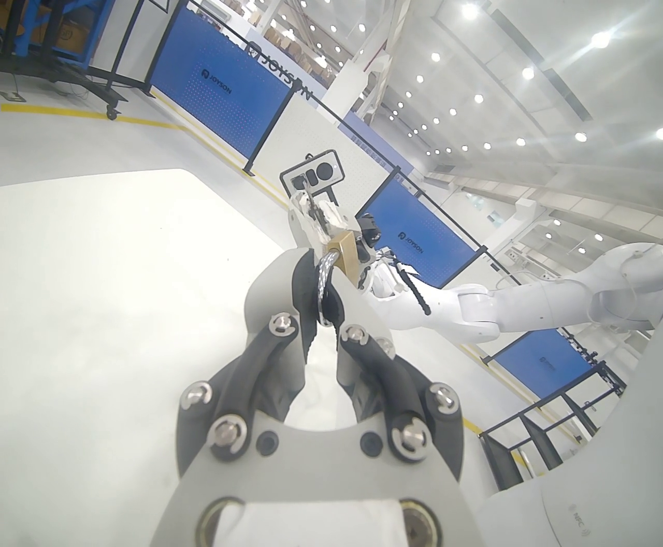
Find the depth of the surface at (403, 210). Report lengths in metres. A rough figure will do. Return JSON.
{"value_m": 3.04}

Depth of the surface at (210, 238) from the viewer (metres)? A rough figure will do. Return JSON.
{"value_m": 0.53}

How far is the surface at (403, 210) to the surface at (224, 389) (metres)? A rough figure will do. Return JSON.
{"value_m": 3.25}

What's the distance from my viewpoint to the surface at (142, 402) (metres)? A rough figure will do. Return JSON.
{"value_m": 0.25}

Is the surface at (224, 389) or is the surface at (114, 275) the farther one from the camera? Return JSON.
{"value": "surface at (114, 275)"}

